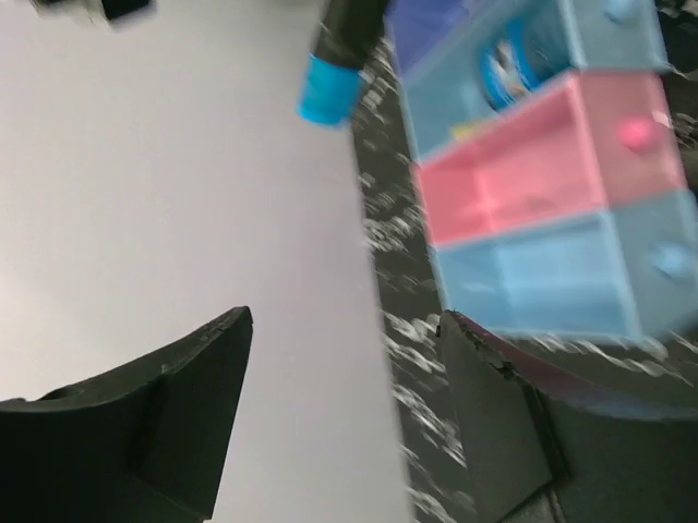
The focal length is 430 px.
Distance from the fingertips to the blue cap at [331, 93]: 111 millimeters.
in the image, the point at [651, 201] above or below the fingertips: Above.
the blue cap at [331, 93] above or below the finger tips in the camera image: Above.
